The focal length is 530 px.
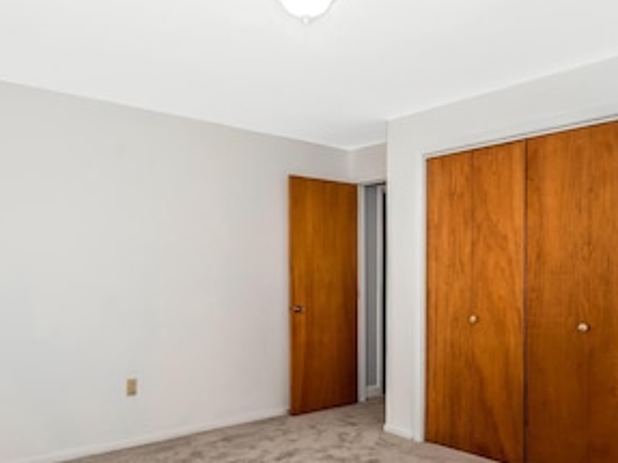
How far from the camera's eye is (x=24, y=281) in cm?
327

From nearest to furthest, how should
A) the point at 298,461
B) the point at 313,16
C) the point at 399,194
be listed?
1. the point at 313,16
2. the point at 298,461
3. the point at 399,194

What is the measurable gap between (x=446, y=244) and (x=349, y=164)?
168 centimetres

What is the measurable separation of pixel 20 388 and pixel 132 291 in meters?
0.91

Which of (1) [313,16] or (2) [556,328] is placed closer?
(1) [313,16]

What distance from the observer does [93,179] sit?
3587mm

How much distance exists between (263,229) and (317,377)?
4.51 ft

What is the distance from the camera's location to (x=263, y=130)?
14.5 ft

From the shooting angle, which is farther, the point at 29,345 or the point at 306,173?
the point at 306,173

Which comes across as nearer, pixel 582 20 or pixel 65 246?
pixel 582 20

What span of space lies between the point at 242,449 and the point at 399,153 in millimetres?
2359

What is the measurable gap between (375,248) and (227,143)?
179cm

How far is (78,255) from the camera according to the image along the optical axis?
3.49 metres

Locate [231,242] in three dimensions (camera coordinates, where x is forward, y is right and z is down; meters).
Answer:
(4.21, -0.60, 0.11)

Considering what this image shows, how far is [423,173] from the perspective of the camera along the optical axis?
3822 mm

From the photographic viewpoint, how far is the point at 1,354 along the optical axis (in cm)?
315

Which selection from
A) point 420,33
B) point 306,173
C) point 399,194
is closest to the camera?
point 420,33

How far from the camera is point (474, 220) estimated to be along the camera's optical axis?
348 cm

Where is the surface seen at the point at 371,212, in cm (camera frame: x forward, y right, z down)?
(520, 61, -15)

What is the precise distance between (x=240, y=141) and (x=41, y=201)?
1549 mm

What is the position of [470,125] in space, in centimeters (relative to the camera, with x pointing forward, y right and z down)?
(353, 104, -65)

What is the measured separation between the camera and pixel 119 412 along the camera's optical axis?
354cm

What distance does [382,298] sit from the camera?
519 cm
